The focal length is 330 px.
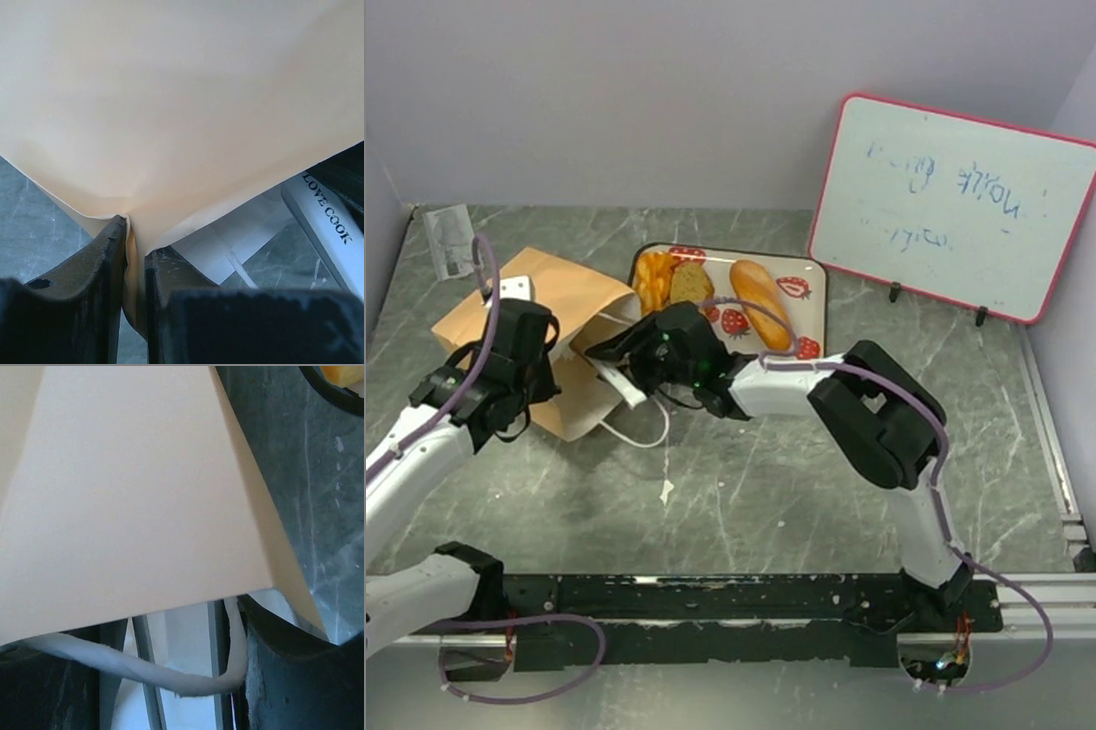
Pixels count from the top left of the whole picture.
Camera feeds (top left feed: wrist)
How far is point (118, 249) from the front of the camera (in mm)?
101

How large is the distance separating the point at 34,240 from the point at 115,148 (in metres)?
0.138

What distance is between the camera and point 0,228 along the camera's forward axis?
0.267m

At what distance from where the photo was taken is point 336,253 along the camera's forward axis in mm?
173

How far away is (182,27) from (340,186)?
0.430 feet

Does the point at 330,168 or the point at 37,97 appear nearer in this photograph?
the point at 330,168

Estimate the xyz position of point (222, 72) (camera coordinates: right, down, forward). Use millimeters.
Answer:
(23, -64, 196)

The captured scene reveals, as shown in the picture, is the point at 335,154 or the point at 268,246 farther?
the point at 268,246

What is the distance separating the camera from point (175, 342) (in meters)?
0.031

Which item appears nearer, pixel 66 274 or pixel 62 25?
pixel 66 274

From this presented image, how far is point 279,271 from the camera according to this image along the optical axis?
12.00 inches

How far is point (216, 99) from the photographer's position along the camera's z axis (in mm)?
194

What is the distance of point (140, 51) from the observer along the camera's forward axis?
20.8cm

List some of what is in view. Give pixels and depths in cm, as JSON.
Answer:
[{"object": "white handle lettered LOVE COOK", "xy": [351, 258], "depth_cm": 17.1}]

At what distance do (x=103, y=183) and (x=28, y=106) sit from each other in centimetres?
8.3

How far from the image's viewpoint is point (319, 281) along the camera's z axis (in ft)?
1.019

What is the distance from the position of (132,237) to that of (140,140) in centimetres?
8.8

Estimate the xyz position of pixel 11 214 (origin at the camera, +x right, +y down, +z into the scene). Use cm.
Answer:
(-14.8, 2.8, 26.8)
